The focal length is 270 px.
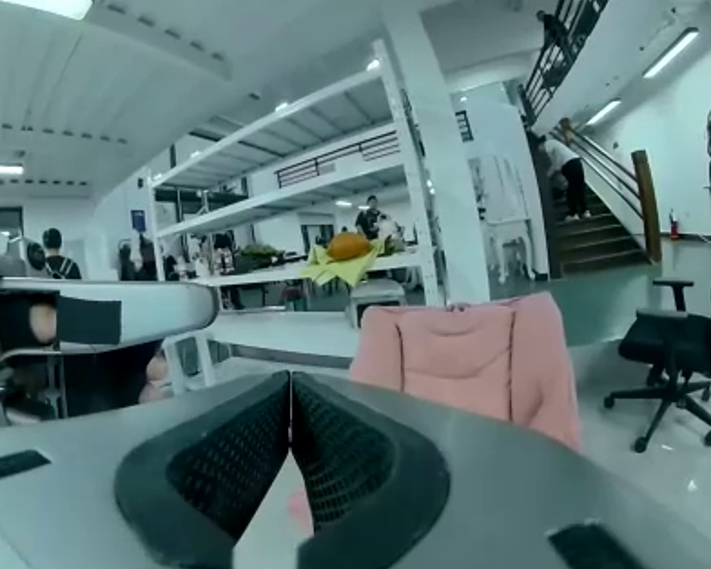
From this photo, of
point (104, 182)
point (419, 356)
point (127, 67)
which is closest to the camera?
point (419, 356)

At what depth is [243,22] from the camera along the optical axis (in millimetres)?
1329

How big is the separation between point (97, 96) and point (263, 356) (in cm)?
293.8

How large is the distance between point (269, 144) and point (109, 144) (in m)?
2.676

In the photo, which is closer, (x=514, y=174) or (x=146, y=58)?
(x=146, y=58)

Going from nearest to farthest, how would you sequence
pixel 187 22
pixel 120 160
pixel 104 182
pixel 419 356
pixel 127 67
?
1. pixel 419 356
2. pixel 187 22
3. pixel 127 67
4. pixel 120 160
5. pixel 104 182

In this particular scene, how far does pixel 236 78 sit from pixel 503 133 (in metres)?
3.057

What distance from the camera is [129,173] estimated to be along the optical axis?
2952mm

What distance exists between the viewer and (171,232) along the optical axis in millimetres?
1654

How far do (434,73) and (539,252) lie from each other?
2438 millimetres

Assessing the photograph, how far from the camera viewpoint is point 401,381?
0.919m

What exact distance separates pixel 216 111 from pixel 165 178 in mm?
1374

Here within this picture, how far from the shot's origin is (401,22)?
1.267 meters

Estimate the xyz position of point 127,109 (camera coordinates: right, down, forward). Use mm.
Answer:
(-2237, -1740, 1785)

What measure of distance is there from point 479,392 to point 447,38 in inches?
142.90

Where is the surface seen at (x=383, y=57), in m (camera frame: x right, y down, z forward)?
(0.171, -0.981, 0.974)

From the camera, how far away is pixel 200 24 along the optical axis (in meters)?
1.197

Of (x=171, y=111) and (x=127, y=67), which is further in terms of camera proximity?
(x=171, y=111)

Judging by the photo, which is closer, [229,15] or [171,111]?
[229,15]

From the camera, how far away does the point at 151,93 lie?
1.711 metres

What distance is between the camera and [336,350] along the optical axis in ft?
4.471

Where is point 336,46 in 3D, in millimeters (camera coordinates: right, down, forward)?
(-62, -1866, 1687)

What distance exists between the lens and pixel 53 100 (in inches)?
44.89
